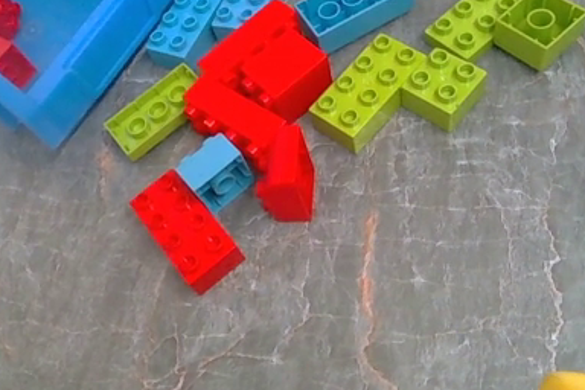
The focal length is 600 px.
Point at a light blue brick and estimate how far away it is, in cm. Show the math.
Pixel: (214, 171)
Edge pixels: (195, 191), (240, 152)
Size in pixels = sqrt((240 - 195)^2 + (191 - 152)^2) = 60 px
True size ≈ 3.1 cm
Depth = focal length * true size / size in pixels = 600 * 3.1 / 60 = 31.0 cm
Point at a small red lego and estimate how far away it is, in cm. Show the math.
Pixel: (197, 244)
Edge pixels: (152, 184), (221, 277)
Size in pixels = sqrt((221 - 152)^2 + (277 - 184)^2) = 116 px
True size ≈ 6.5 cm
Depth = focal length * true size / size in pixels = 600 * 6.5 / 116 = 33.6 cm
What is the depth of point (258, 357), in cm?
29.3
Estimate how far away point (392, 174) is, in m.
0.318
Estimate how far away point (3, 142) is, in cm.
41.0
